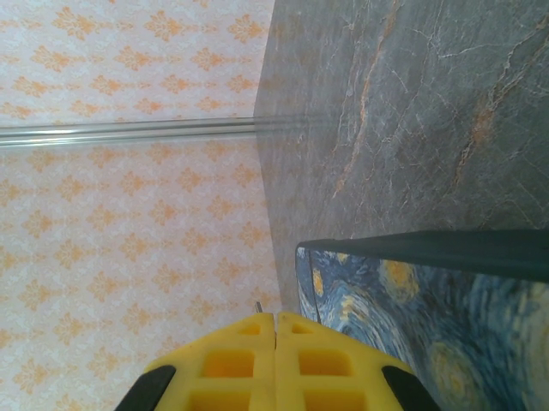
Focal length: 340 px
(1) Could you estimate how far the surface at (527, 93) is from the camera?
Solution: 4.9 in
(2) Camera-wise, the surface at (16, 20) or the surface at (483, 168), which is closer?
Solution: The surface at (483, 168)
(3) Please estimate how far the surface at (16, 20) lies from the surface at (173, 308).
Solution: 21.2 in
